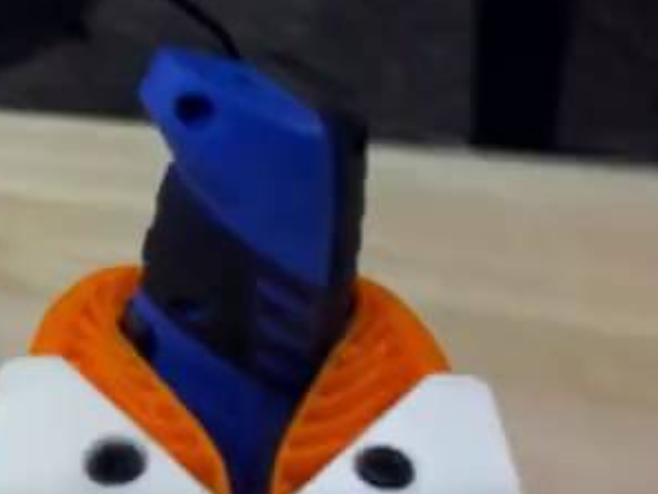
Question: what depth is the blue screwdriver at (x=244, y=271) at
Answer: 15 centimeters.

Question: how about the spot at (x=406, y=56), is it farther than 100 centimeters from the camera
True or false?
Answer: True

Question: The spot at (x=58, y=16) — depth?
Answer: Looks like 191 centimeters.

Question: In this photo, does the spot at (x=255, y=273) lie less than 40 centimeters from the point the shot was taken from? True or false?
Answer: True

